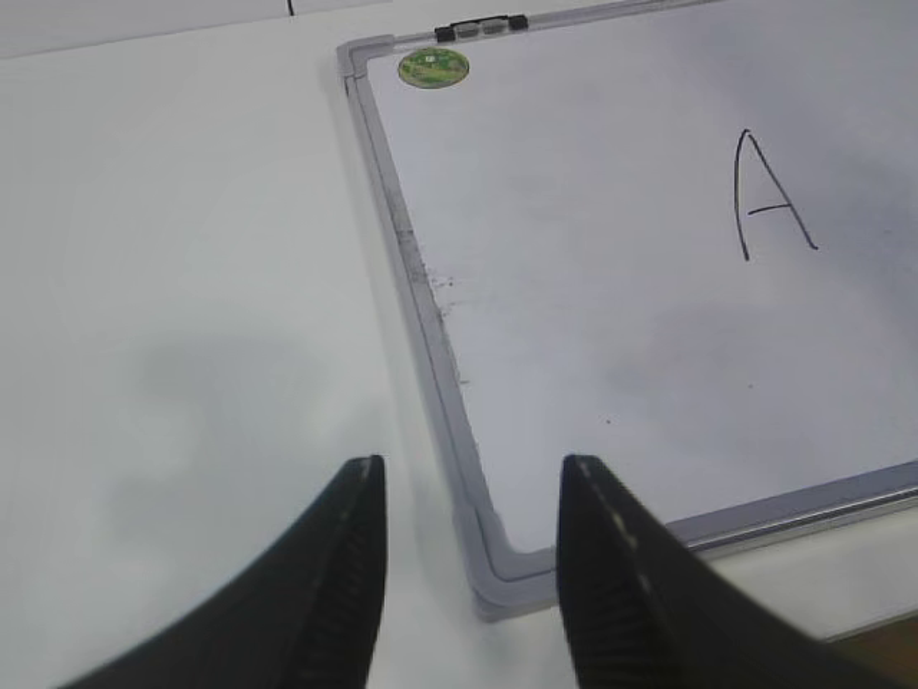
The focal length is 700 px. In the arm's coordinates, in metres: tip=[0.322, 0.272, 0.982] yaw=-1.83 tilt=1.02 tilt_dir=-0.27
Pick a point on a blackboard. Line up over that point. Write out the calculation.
Blackboard: pixel (432, 346)
Spot straight below the gripper: below the image
Error right in the image ≈ -0.015 m
Error up in the image ≈ 0.173 m
Image right, in the arm's axes = (cos(yaw), sin(yaw)) = (cos(-1.83), sin(-1.83)) = (-0.256, -0.967)
Image up, in the arm's axes = (-sin(yaw), cos(yaw)) = (0.967, -0.256)
Move = error right · image right + error up · image up = -0.015 · (-0.256, -0.967) + 0.173 · (0.967, -0.256) = (0.171, -0.030) m
Goal = tip + move = (0.322, 0.272) + (0.171, -0.030) = (0.493, 0.242) m
Distance to move = √(0.171² + (-0.030)²) = 0.174 m
Lined up before the move (within 0.02 m)? 0.174 ≥ 0.02, so no
